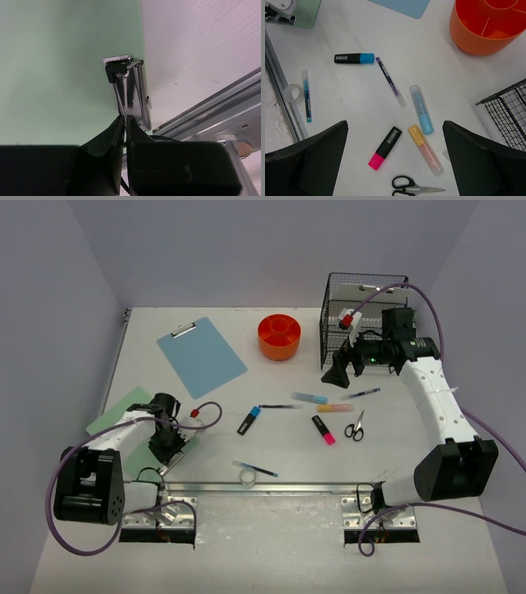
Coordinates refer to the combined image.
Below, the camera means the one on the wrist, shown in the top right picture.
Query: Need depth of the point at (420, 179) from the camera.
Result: Depth: 35.9 centimetres.
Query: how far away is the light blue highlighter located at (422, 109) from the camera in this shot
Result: It's roughly 37.7 centimetres from the lens.
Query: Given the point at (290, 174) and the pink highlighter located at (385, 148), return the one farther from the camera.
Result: The more distant is the pink highlighter located at (385, 148).
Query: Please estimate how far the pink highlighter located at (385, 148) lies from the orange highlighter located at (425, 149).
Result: Roughly 8.9 centimetres in a straight line.
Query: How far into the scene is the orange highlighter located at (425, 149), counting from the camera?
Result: 35.8 centimetres or so.
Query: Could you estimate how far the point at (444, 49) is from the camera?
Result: The point at (444, 49) sits about 40.3 centimetres away.
